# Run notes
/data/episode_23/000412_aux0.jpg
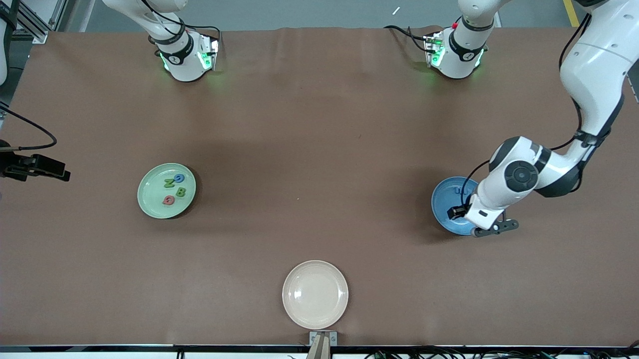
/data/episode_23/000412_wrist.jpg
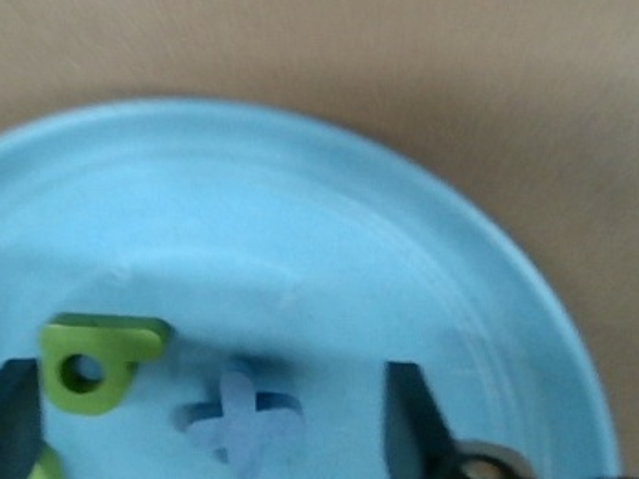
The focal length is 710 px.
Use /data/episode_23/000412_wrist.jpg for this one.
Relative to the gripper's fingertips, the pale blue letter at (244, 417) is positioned 0.8 centimeters right, 0.8 centimeters down and 1.4 centimeters forward.
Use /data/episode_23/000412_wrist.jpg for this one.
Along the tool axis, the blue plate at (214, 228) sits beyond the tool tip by 1.8 centimeters.
